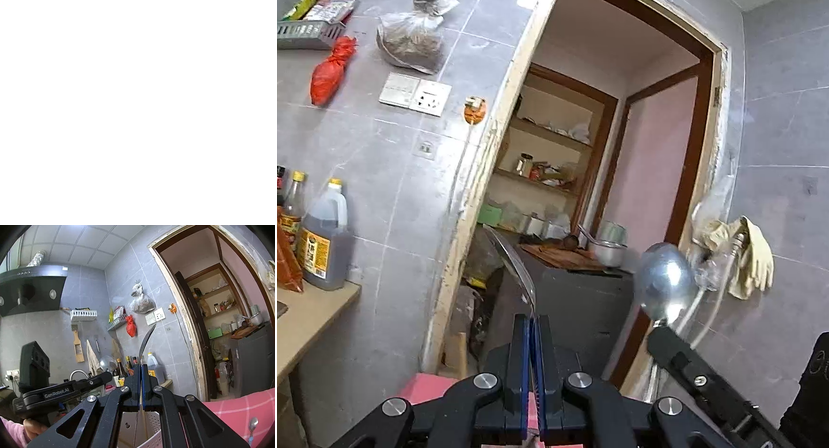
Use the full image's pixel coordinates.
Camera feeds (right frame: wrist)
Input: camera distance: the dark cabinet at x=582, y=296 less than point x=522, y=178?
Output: Yes.
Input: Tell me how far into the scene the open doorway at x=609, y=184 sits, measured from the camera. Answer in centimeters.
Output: ~198.4 cm.
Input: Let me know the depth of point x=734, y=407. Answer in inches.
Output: ~3.5 in.
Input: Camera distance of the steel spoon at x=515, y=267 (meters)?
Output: ~0.132 m.
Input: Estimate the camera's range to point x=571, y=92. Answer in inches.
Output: ~80.9 in.
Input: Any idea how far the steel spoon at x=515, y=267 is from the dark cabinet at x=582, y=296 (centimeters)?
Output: ~114.4 cm.
